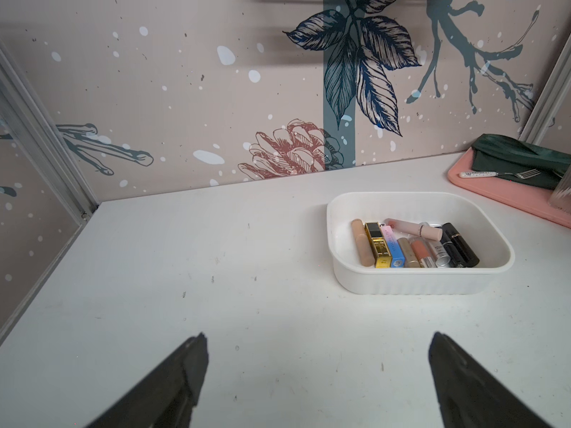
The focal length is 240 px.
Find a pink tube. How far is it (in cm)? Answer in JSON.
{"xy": [409, 228], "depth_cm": 40.3}
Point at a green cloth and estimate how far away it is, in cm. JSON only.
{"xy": [502, 153], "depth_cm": 62.8}
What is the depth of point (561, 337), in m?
0.293
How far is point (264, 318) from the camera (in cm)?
31.1
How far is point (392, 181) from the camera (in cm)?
56.9
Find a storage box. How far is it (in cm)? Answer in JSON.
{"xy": [417, 207], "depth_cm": 41.9}
